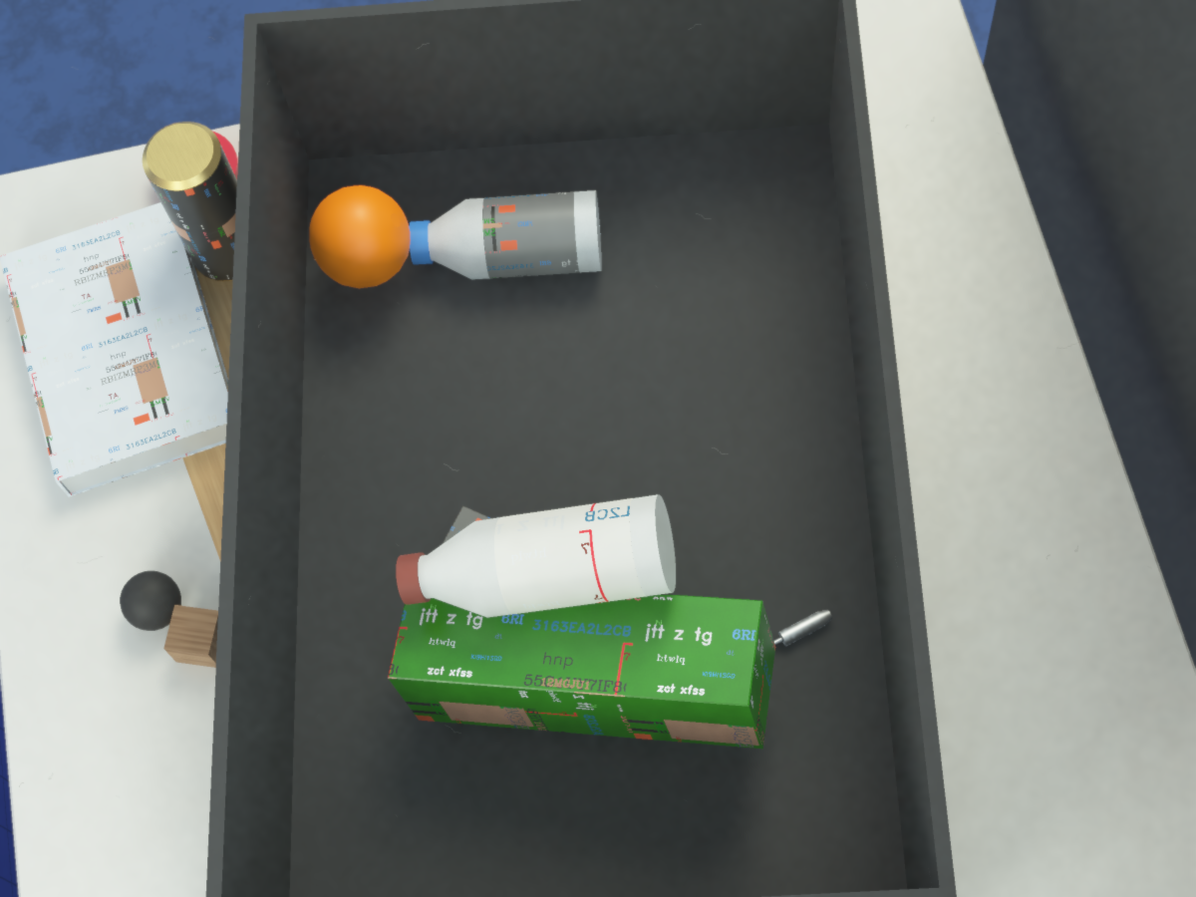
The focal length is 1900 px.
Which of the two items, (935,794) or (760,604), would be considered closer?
(935,794)

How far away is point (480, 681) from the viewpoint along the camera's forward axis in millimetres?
1130

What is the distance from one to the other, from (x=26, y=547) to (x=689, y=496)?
0.45 metres

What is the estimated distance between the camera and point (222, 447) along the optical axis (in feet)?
4.32

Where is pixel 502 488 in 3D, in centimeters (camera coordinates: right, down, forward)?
(-6.5, 2.7, 128.7)

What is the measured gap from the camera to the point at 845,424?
4.228 ft

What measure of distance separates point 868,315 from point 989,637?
0.23 m

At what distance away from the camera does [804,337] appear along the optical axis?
1317mm

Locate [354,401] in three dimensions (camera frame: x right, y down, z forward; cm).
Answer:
(-17.0, -3.3, 132.0)

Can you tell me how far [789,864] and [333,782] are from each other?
0.964ft

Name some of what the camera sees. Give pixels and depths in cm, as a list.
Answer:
- bottle [513, 236]: 130.4 cm
- ball [149, 600]: 123.4 cm

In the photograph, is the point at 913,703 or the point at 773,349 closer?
the point at 913,703

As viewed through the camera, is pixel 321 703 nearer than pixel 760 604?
No

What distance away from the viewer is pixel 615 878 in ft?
3.86

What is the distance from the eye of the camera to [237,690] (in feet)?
3.56

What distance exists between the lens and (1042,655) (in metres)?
1.22

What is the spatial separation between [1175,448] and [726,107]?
395 millimetres

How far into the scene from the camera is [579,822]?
1.19 metres
